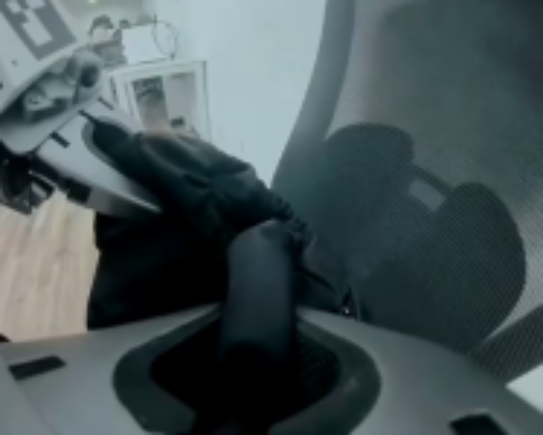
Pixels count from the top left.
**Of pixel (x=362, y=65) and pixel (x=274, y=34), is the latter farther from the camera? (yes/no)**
Yes

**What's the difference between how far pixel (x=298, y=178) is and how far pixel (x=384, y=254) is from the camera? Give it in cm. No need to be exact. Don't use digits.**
Thirteen centimetres

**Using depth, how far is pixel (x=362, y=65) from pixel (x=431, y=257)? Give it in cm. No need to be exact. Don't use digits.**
Twenty-six centimetres

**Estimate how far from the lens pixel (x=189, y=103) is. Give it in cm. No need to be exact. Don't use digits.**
One hundred sixty-eight centimetres

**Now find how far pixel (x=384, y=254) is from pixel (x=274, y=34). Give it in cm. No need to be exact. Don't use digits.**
Sixty-four centimetres

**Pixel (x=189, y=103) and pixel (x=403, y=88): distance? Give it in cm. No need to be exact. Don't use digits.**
Two hundred three centimetres

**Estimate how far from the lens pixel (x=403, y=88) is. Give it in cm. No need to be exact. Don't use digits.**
Nineteen centimetres

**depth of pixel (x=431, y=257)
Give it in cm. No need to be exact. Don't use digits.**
Seventeen centimetres

